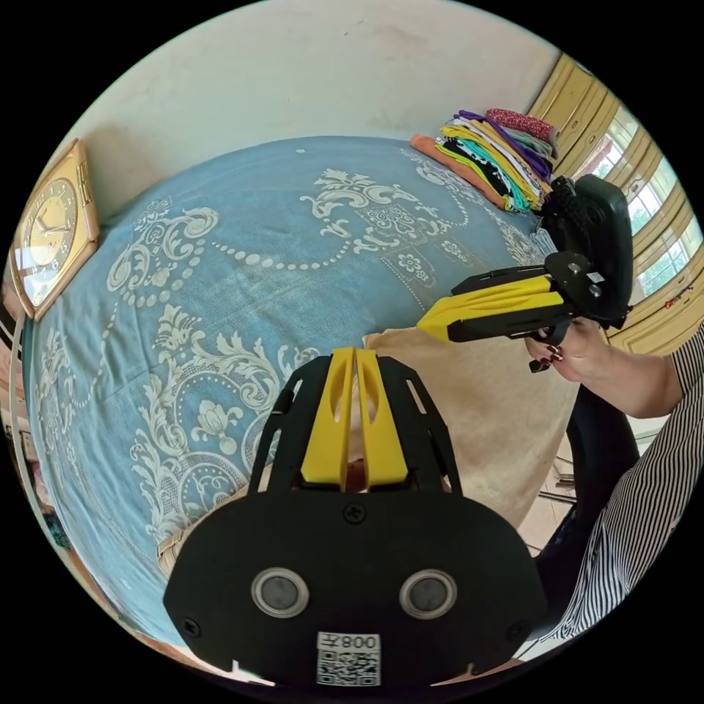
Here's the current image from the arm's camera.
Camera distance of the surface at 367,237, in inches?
Close to 11.9 inches.
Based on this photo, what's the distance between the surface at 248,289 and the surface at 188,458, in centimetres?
I get 21.9 centimetres.
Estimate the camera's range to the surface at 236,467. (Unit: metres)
Approximately 0.177 metres.
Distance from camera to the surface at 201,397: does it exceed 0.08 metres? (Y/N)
Y
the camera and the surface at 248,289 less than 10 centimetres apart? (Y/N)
N
